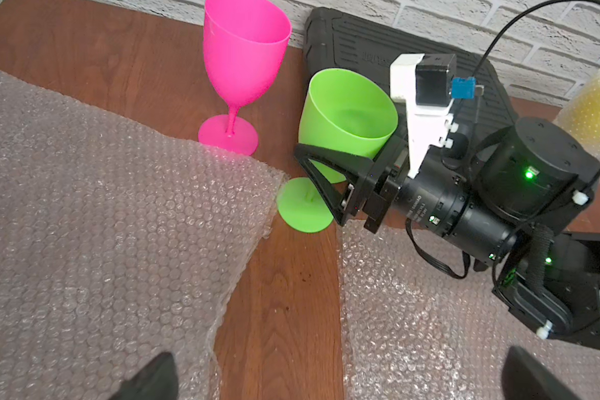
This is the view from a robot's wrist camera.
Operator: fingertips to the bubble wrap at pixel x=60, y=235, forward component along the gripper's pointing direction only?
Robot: For the fingertips to be even with the bubble wrap at pixel x=60, y=235, the arm must advance 18.2 cm.
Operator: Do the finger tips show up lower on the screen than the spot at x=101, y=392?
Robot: No.
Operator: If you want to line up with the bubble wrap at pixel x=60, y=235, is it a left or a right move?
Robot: Horizontally, the bubble wrap at pixel x=60, y=235 is offset from the gripper to the left.
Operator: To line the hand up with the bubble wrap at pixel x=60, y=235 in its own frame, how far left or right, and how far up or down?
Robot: The alignment correction needed for the bubble wrap at pixel x=60, y=235 in the tool frame is 25.2 cm to the left and 10.3 cm down.
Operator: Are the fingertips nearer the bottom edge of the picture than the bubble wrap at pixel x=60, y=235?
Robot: Yes.
